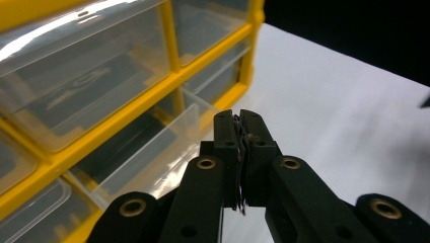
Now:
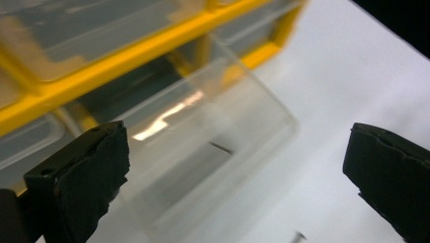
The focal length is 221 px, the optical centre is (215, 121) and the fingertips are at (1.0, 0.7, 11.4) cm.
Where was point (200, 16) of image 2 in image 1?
[168, 77]
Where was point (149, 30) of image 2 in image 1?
[131, 96]
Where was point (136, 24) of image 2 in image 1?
[120, 94]
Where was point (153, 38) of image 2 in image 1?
[135, 101]
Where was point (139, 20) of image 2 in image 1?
[122, 90]
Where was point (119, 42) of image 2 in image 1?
[109, 109]
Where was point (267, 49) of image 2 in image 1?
[236, 88]
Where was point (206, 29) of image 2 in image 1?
[175, 85]
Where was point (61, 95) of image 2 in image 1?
[67, 160]
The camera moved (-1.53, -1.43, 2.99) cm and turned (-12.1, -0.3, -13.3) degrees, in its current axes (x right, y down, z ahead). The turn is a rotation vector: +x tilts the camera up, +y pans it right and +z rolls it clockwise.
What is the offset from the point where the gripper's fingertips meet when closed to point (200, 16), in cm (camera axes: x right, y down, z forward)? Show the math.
Match in image 1: (168, 77)
Lens distortion: small
With the camera's turn undone = (168, 77) rotated by (12.1, 0.3, 13.3) degrees = (184, 15)
Parallax in x = 184 − 200 = -16 px
Pixels from centre = 184 − 215 = -31 px
Depth = (focal length × move right − pixels from centre × move ahead) / parallax = (221 × (-1.53) − (-31) × 2.99) / (-16) = (-338.13 − (-92.69)) / (-16) = -245.44 / (-16) = 15.3 cm
Right of the camera = (x − centre x) × depth / focal length = (200 − 215) × 15.3 / 221 = -1.0 cm
Down from the camera = (y − centre y) × depth / focal length = (16 − 121) × 15.3 / 221 = -7.3 cm
From the fingertips = (right, down, depth) − fingertips = (-1.0, -7.3, 15.3) − (1.0, 0.7, 11.4) = (-2.0, -8.0, 3.9) cm
Is that point where the fingertips would close? no
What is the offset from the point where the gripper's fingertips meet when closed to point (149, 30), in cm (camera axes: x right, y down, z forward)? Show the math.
Match in image 1: (131, 96)
Lens distortion: small
With the camera's turn undone = (131, 96) rotated by (12.1, 0.3, 13.3) degrees = (142, 27)
Parallax in x = 142 − 149 = -7 px, too small to triangulate
Estimated depth ≈ 14.0 cm
Right of the camera = (x − centre x) × depth / focal length = (149 − 215) × 14.0 / 221 = -4.2 cm
Down from the camera = (y − centre y) × depth / focal length = (30 − 121) × 14.0 / 221 = -5.8 cm
From the fingertips = (right, down, depth) − fingertips = (-4.2, -5.8, 14.0) − (1.0, 0.7, 11.4) = (-5.2, -6.5, 2.6) cm
Is that point where the fingertips would close? no
